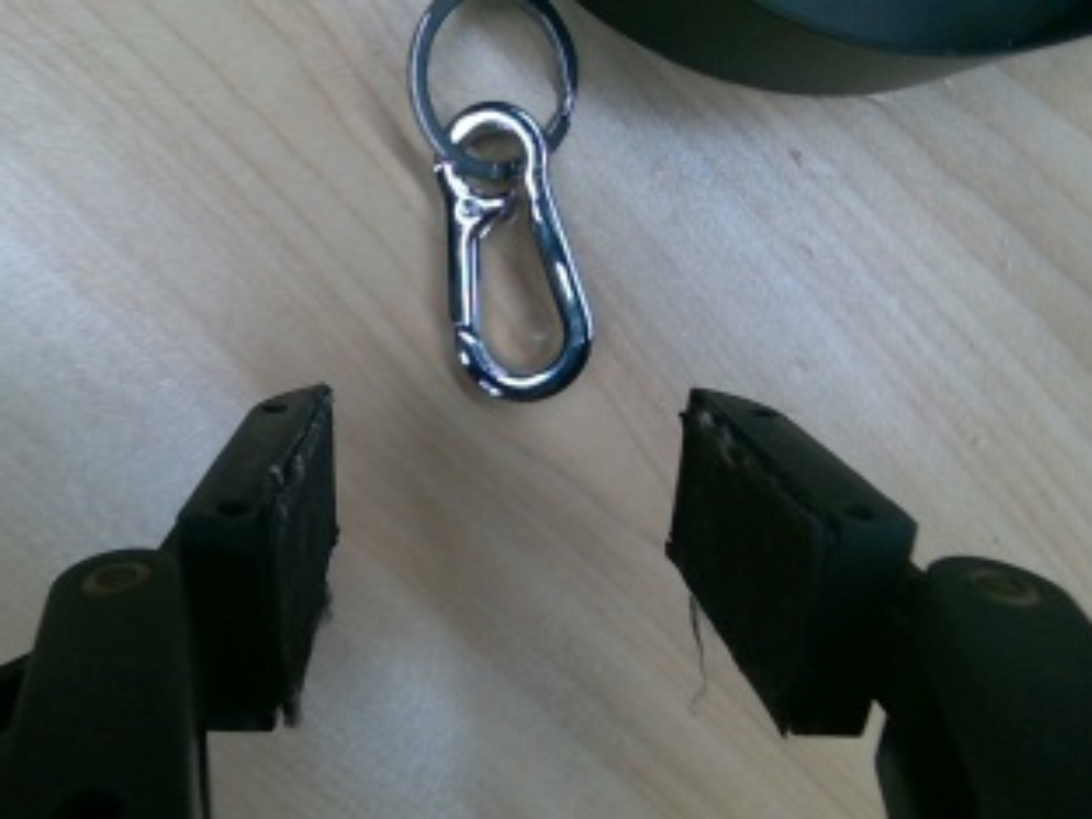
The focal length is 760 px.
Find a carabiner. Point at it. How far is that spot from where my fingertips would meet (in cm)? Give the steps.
Where the fingertips would meet: at (503, 464), depth ~ 11.2 cm
Carabiner: at (491, 117), depth ~ 12.4 cm
Forward = object depth - fingertip depth = 12.4 - 11.2 = 1.2 cm
Right of the fingertips ~ -0.1 cm
Down from the fingertips ~ -5.6 cm
Distance = sqrt(forward**2 + right**2 + down**2) = sqrt(1.2**2 + (-0.1)**2 + (-5.6)**2) = 5.7 cm
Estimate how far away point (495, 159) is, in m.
0.127
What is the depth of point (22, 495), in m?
0.132
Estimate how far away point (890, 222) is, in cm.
13.9
